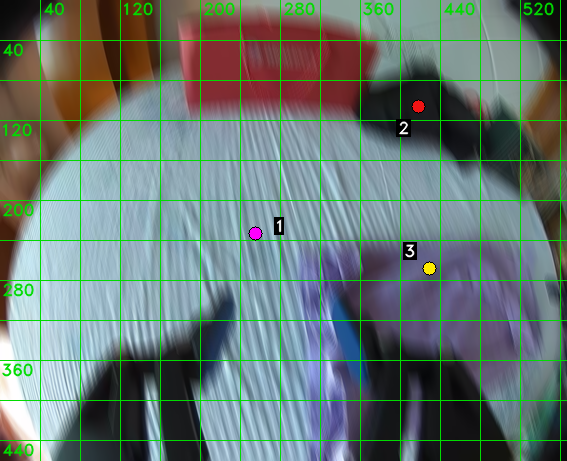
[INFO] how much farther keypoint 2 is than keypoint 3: 7.3 centimeters
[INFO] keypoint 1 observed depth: 19.9 centimeters
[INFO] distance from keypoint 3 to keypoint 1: 17.1 centimeters
